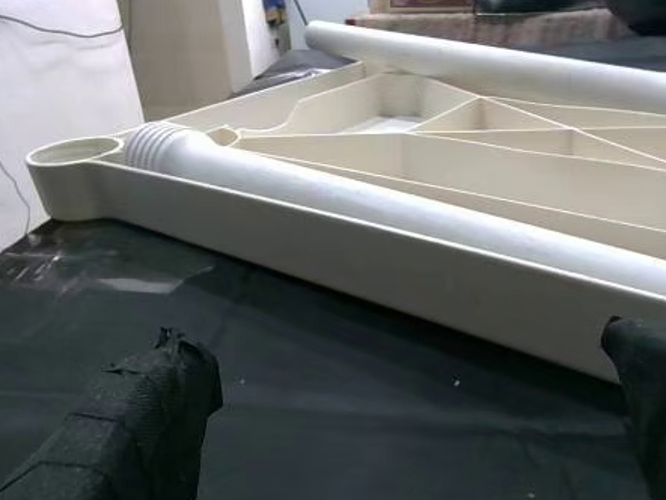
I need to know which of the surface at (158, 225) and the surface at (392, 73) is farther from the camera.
the surface at (392, 73)
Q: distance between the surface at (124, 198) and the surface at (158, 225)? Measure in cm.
2.5 cm
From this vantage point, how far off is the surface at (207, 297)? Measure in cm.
25.7 cm
